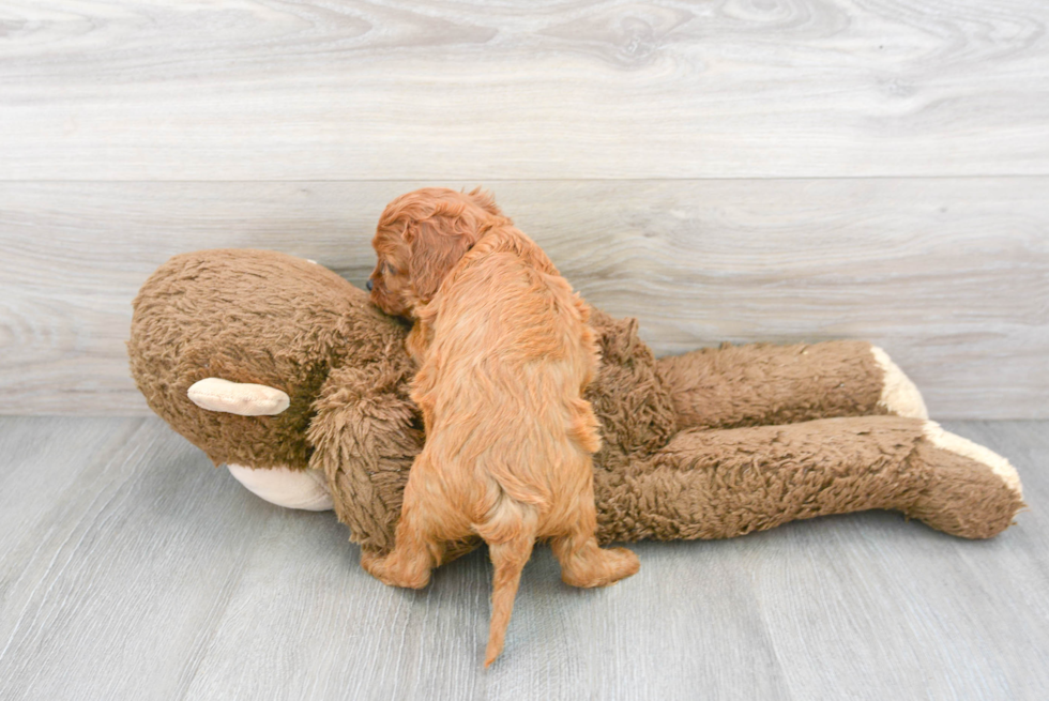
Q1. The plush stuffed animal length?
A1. ~30 inches

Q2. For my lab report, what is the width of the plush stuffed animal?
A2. ~9 inches

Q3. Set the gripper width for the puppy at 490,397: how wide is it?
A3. ~5 inches

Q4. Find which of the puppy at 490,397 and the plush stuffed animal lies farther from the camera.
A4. The plush stuffed animal

